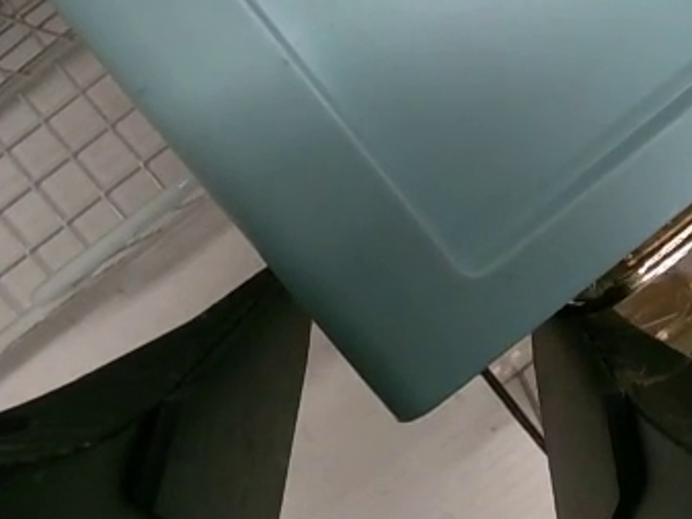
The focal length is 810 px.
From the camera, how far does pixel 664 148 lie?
0.076 meters

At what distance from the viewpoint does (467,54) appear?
0.251 ft

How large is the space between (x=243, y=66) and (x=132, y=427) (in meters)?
0.035

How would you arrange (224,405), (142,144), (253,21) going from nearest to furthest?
(253,21), (224,405), (142,144)

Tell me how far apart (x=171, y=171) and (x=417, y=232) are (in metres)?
0.159

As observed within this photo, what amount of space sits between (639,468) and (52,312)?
0.198 m

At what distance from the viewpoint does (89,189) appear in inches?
9.00

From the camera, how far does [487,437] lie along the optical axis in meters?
0.236

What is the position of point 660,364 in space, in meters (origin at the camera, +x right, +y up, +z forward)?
(0.036, -0.012, 0.090)

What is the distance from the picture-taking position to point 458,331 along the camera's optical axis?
0.261 ft

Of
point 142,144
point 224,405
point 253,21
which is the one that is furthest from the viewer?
point 142,144

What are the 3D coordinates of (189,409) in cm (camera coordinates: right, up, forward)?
(-1.6, -1.5, 8.8)

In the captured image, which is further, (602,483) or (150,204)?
(150,204)

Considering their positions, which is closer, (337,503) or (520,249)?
(520,249)

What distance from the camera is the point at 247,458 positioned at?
111mm

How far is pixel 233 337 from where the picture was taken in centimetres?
10.7

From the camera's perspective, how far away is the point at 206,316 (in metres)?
0.117

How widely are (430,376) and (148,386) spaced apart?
32 millimetres

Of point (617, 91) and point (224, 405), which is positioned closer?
point (617, 91)

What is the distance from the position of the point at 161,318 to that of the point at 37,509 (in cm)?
17.9

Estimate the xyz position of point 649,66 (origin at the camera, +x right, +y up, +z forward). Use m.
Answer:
(0.030, 0.019, 0.076)

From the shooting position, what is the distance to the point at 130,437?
0.246 ft

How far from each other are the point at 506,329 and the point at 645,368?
0.069 feet
